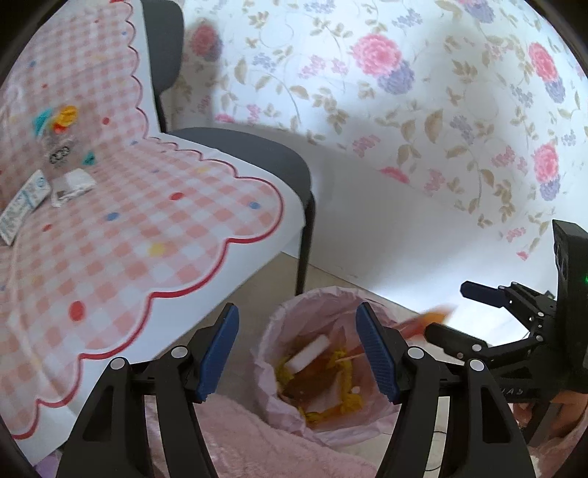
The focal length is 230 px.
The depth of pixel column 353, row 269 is 73.4cm.
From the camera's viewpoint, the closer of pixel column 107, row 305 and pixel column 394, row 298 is pixel column 107, row 305.
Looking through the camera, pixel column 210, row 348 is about 7.6cm away.
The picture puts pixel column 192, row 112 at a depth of 58.5cm.
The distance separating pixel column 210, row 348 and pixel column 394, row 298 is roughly 77.7cm.
